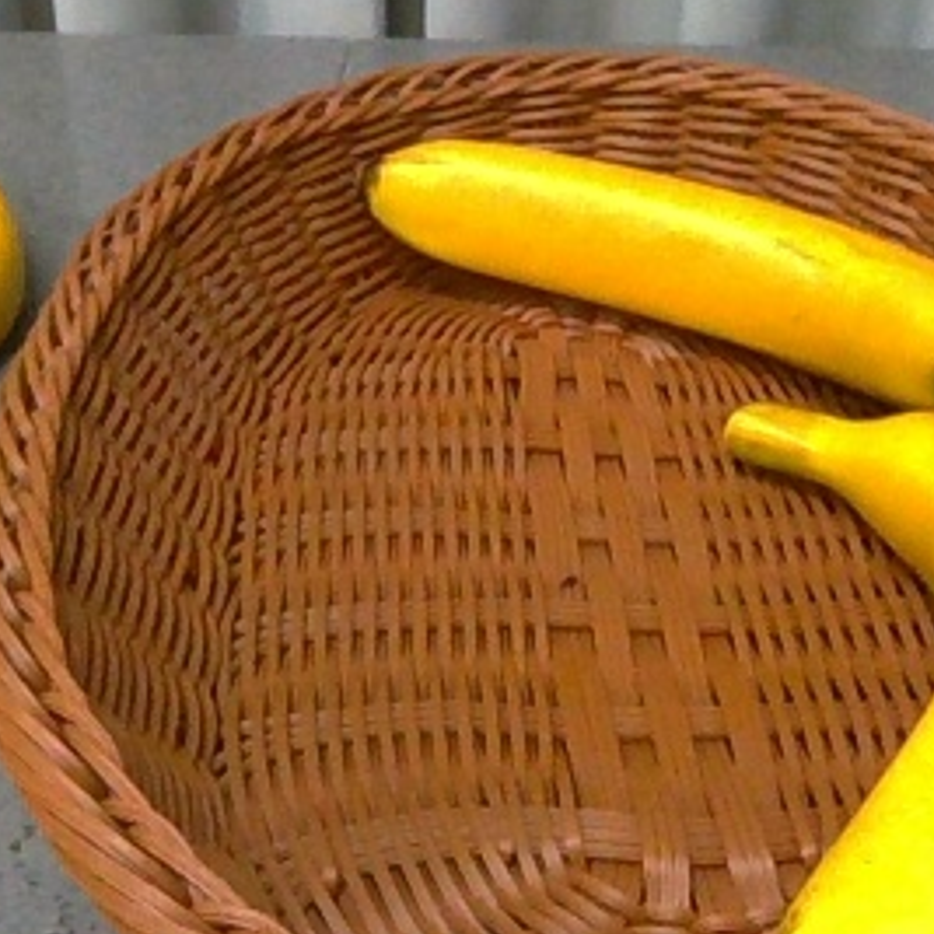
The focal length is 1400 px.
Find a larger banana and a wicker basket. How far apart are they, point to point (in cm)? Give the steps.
Larger banana: at (757, 274), depth ≈ 36.1 cm
Wicker basket: at (439, 711), depth ≈ 28.0 cm
Gap in the image plane ≈ 12.5 cm
Depth gap = 36.1 - 28.0 = 8.1 cm
Distance = √(gap in the image plane² + depth gap²) = √(12.5² + 8.1²) = 14.9 cm
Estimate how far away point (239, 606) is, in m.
0.304
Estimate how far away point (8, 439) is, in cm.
27.7
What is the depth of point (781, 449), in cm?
33.3
